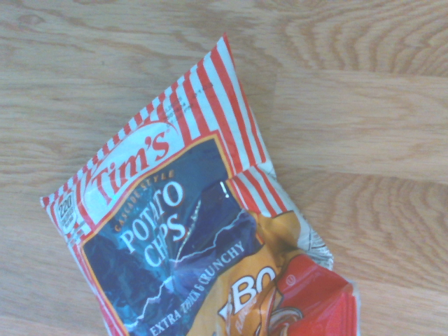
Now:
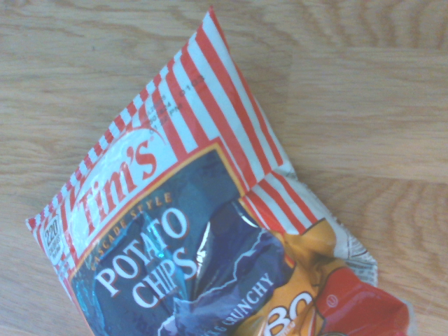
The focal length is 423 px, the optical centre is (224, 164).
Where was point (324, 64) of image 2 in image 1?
[302, 82]
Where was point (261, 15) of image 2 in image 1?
[251, 42]
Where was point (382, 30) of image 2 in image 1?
[347, 58]
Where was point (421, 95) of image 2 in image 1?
[377, 108]
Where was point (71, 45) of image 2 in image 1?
[81, 59]
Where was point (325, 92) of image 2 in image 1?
[303, 105]
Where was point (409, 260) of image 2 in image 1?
[370, 239]
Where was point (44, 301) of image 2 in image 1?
[46, 290]
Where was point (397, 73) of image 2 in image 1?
[359, 91]
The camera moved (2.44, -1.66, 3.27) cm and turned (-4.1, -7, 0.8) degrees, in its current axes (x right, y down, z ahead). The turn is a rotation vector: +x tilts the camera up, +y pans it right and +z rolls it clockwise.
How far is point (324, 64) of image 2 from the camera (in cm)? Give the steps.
Same point in image 1: (302, 82)
Lens distortion: small
With the camera's turn undone = (302, 82) rotated by (4.1, 7, -0.8) degrees = (357, 45)
Shift in x = 357 - 324 = 33 px
Pixels from centre = 357 - 224 = 133 px
Depth = (focal length * move right - pixels from centre * move ahead) / shift = (423 * 2.44 - 133 * 3.27) / 33 = (1032.12 - 434.91) / 33 = 597.21 / 33 = 18.1 cm
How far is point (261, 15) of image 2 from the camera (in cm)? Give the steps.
Same point in image 1: (251, 42)
Lens distortion: small
With the camera's turn undone = (251, 42) rotated by (4.1, 7, -0.8) degrees = (303, 5)
Shift in x = 303 - 261 = 42 px
Pixels from centre = 303 - 224 = 79 px
Depth = (focal length * move right - pixels from centre * move ahead) / shift = (423 * 2.44 - 79 * 3.27) / 42 = (1032.12 - 258.33) / 42 = 773.79 / 42 = 18.4 cm
